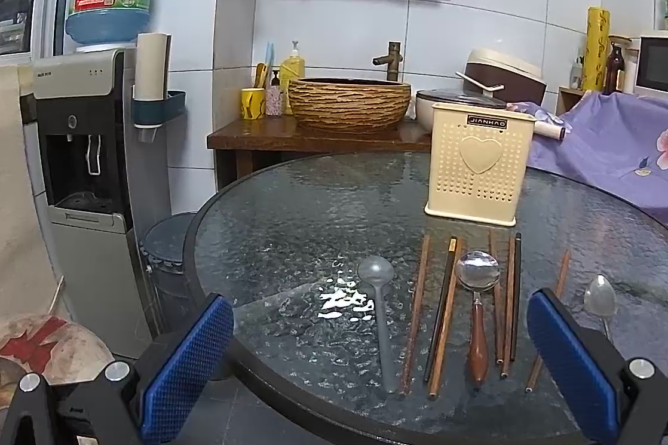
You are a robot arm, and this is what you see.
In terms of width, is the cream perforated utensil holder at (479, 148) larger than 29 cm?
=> No.
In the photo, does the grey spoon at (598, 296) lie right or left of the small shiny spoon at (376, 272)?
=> Right.
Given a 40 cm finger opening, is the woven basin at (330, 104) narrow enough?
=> Yes.
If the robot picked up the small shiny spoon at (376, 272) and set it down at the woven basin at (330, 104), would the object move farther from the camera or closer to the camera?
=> Farther.
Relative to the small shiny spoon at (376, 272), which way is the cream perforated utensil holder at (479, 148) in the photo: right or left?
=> Right.
